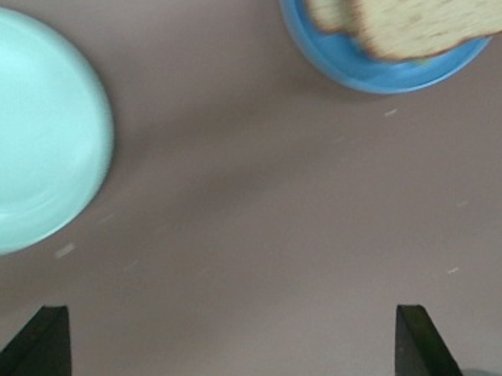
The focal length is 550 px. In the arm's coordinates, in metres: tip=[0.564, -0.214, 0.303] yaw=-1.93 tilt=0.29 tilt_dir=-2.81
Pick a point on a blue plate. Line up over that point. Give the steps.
Blue plate: at (407, 73)
Spot straight below the gripper: (186, 71)
Gap right in the image ≈ 0.190 m
Gap up in the image ≈ -0.010 m
Image right, in the arm's axes = (cos(yaw), sin(yaw)) = (cos(-1.93), sin(-1.93)) = (-0.352, -0.936)
Image up, in the arm's axes = (-sin(yaw), cos(yaw)) = (0.936, -0.352)
Move = gap right * image right + gap up * image up = 0.190 * (-0.352, -0.936) + (-0.010) * (0.936, -0.352) = (-0.076, -0.174) m
Goal = tip + move = (0.564, -0.214) + (-0.076, -0.174) = (0.488, -0.388) m
Length of the move = sqrt((-0.076)^2 + (-0.174)^2) = 0.190 m
Lined up to begin with (within 0.02 m)? 0.190 >= 0.02, so no
